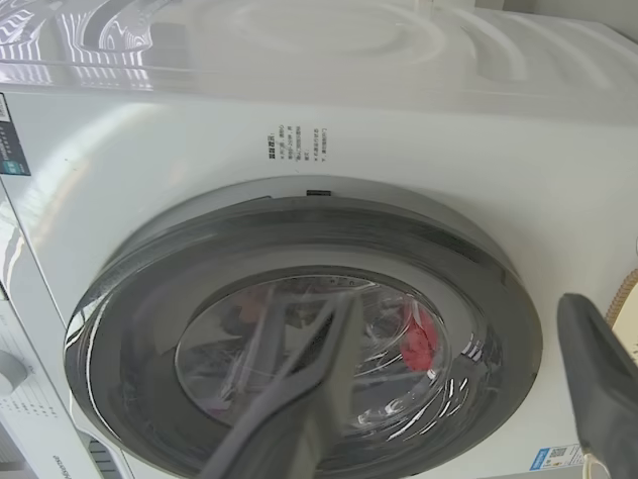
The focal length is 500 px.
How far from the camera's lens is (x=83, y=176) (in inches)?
17.53

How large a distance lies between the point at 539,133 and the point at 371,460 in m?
0.477

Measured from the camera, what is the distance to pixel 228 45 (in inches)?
19.69

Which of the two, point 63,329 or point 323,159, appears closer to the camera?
point 323,159

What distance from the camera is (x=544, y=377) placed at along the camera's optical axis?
588 mm

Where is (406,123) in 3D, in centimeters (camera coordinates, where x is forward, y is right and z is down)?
(40.5, 7.0, -9.5)

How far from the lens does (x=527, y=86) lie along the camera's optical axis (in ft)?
1.506

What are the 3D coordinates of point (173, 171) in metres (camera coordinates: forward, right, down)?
(0.439, -0.113, -0.054)

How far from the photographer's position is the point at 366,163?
16.81 inches

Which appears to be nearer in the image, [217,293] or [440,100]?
[440,100]

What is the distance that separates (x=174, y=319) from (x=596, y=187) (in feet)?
1.381

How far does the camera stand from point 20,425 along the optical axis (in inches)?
25.30

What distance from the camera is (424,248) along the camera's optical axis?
1.371ft

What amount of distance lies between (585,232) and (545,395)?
271 mm

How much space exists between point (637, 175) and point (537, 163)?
105 millimetres

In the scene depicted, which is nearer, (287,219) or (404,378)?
(287,219)

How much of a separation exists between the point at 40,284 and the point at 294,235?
248 mm

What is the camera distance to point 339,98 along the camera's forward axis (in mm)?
408

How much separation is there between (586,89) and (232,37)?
0.354 meters

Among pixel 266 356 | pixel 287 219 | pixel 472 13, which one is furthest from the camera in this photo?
pixel 472 13

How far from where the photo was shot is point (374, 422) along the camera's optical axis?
661 millimetres

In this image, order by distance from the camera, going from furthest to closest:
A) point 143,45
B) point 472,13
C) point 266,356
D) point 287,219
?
1. point 472,13
2. point 266,356
3. point 143,45
4. point 287,219

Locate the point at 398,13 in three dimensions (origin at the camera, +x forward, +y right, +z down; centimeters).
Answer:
(68.7, 10.7, -30.9)
